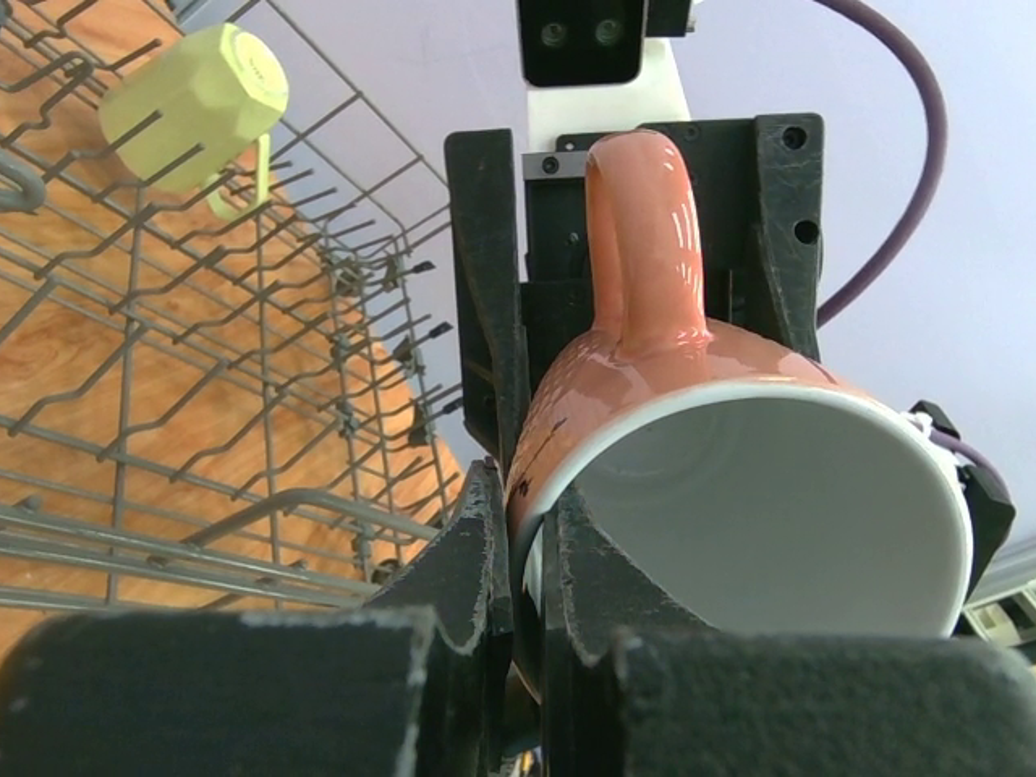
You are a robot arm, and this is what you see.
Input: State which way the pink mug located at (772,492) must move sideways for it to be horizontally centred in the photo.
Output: Left
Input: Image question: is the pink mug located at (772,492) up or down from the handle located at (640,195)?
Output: Down
